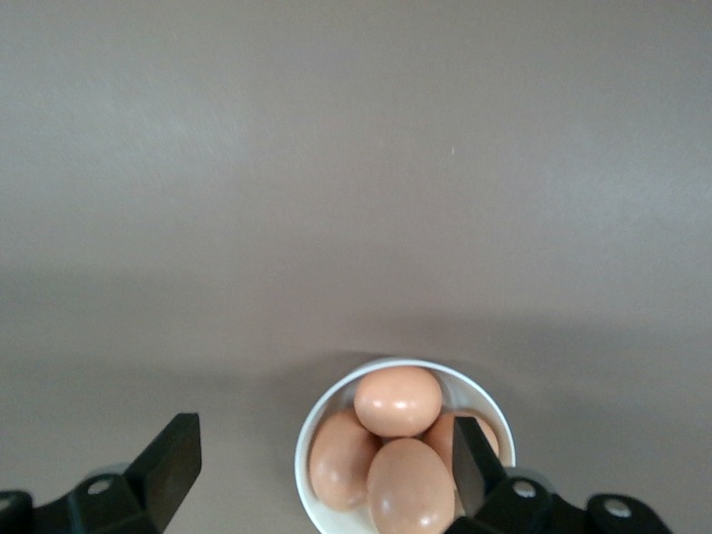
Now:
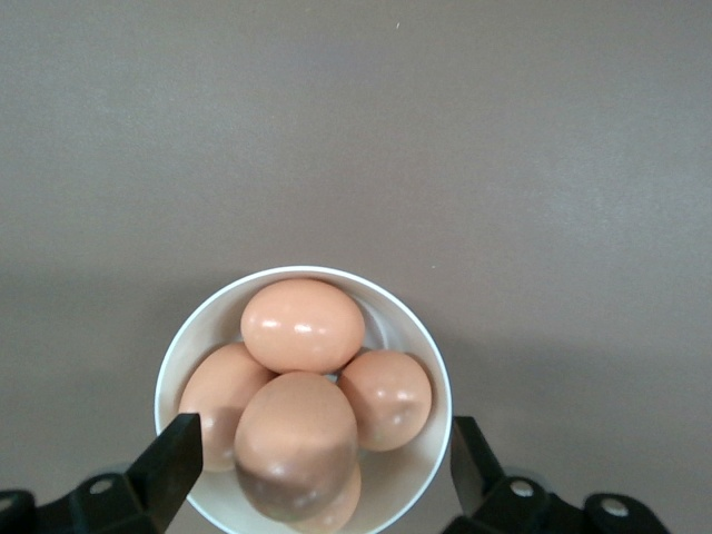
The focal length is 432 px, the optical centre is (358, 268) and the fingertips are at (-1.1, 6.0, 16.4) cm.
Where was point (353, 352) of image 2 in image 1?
[436, 416]
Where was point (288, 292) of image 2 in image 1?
[388, 377]
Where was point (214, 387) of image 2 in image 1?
[337, 452]
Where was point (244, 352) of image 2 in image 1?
[355, 421]
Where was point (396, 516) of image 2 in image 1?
out of view
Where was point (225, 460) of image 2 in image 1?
[349, 505]
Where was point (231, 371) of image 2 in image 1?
[348, 438]
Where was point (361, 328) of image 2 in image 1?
[440, 397]
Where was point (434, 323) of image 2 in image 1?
[491, 382]
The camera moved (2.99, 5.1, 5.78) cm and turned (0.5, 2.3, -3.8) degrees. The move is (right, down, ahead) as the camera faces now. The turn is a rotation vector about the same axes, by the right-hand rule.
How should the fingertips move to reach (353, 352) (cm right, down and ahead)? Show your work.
In image 1: (436, 416)
Lens distortion: small
Corrected for the turn = (436, 416) rotated by (-0.5, -2.3, 3.8) degrees = (408, 424)
Disparity in y = 424 - 352 = 72 px
Pixels from centre = 424 - 268 = 156 px
Depth = (focal length * move down - pixels from centre * move ahead) / disparity = (432 * 5.1 - 156 * 5.78) / 72 = (2203.2 - 901.68) / 72 = 1301.52 / 72 = 18.1 cm
Right of the camera = (x - centre x) * depth / focal length = (353 - 358) * 18.1 / 432 = -0.2 cm
Down from the camera = (y - centre y) * depth / focal length = (352 - 268) * 18.1 / 432 = 3.5 cm
Offset = (right, down, depth) - fingertips = (-0.2, 3.5, 18.1) - (-1.1, 6.0, 16.4) = (0.9, -2.5, 1.7) cm
Between the fingers? no
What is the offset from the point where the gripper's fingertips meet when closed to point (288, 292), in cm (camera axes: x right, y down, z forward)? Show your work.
In image 1: (388, 377)
Lens distortion: small
Corrected for the turn = (388, 377) rotated by (-0.5, -2.3, 3.8) degrees = (363, 382)
Disparity in y = 382 - 292 = 90 px
Pixels from centre = 382 - 268 = 114 px
Depth = (focal length * move down - pixels from centre * move ahead) / disparity = (432 * 5.1 - 114 * 5.78) / 90 = (2203.2 - 658.92) / 90 = 1544.28 / 90 = 17.2 cm
Right of the camera = (x - centre x) * depth / focal length = (288 - 358) * 17.2 / 432 = -2.8 cm
Down from the camera = (y - centre y) * depth / focal length = (292 - 268) * 17.2 / 432 = 1.0 cm
Offset = (right, down, depth) - fingertips = (-2.8, 1.0, 17.2) - (-1.1, 6.0, 16.4) = (-1.7, -5.0, 0.8) cm
Between the fingers? no
